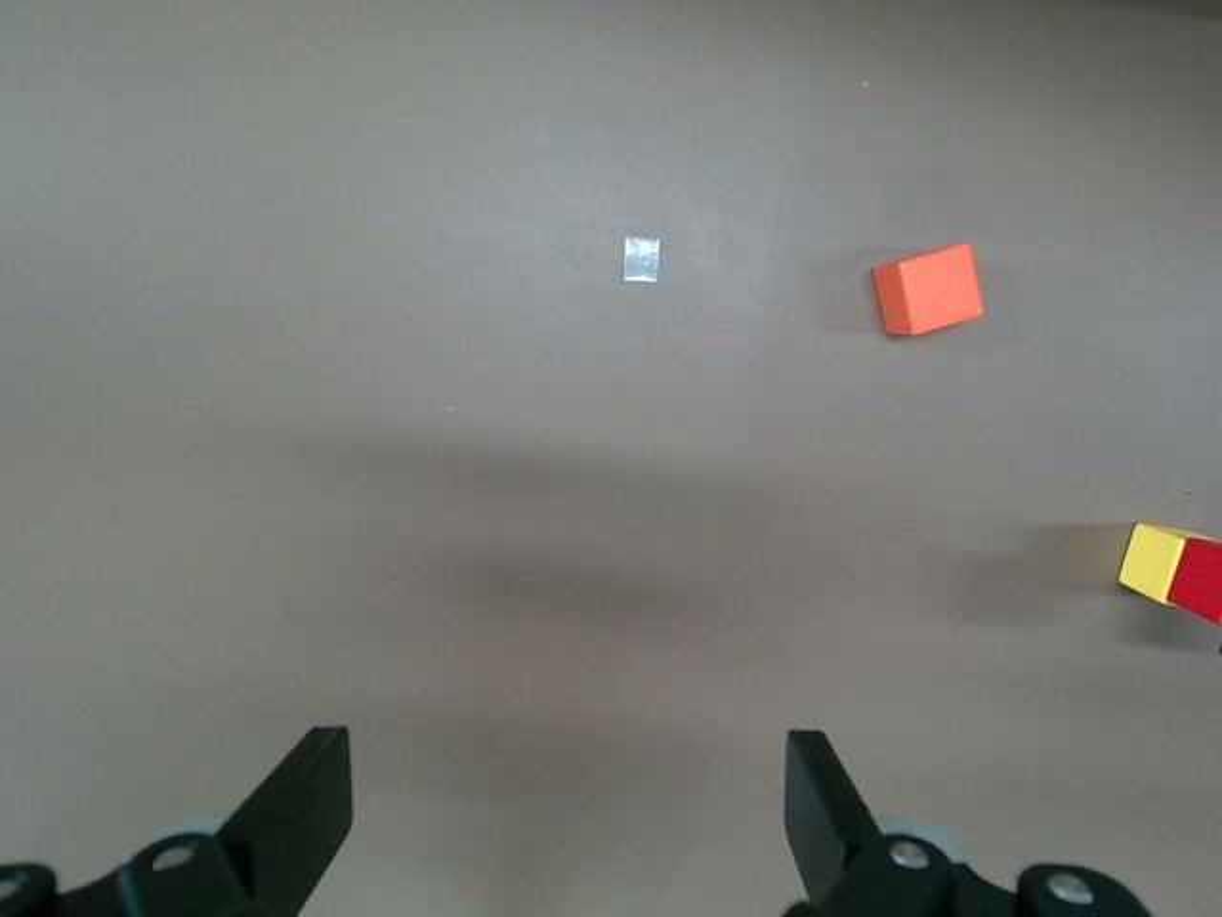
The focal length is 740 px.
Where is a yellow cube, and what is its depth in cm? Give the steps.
Pixel: (1152, 558)
Opposite edges: (1142, 592), (1169, 529)
Span in the image = √((1169 - 1142)² + (592 - 529)²) = 69 px
Real span ≈ 5.1 cm
Depth = focal length · real span / span in the image = 740 · 5.1 / 69 = 54.7 cm
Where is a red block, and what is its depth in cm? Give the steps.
Pixel: (1194, 591)
Opposite edges: (1194, 539), (1194, 612)
Span in the image = 612 - 539 = 73 px
Real span ≈ 5.0 cm
Depth = focal length · real span / span in the image = 740 · 5.0 / 73 = 50.7 cm
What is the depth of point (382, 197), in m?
0.505
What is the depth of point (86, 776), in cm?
57.7
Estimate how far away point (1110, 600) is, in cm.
58.0
